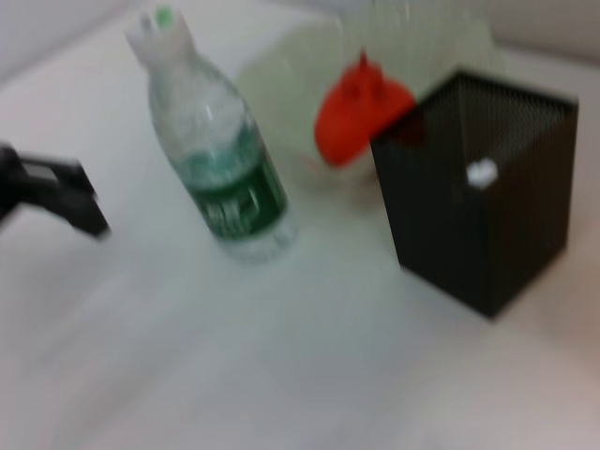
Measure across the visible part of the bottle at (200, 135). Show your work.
True size ~ 5.7 cm
Edge pixels: (166, 155), (249, 109)
Size in the image = sqrt((249 - 166)**2 + (155 - 109)**2) = 95 px
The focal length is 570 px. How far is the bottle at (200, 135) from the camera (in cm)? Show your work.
Depth = focal length * true size / size in the image = 570 * 5.7 / 95 = 34.2 cm
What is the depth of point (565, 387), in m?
0.288
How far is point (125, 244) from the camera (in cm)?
46.5
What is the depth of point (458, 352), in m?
0.317
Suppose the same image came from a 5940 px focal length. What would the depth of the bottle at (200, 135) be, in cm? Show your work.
Depth = focal length * true size / size in the image = 5940 * 5.7 / 95 = 356.4 cm
